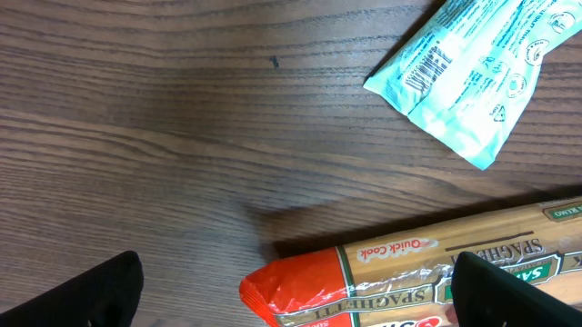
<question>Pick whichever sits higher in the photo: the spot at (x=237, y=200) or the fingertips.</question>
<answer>The spot at (x=237, y=200).</answer>
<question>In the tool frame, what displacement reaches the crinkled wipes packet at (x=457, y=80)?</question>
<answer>0.090 m right, 0.043 m up, 0.092 m forward.</answer>
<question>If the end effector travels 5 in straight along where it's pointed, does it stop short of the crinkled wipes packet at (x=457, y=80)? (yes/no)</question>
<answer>No.</answer>
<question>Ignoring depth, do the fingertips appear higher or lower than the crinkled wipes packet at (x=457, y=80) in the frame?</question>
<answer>Lower.</answer>
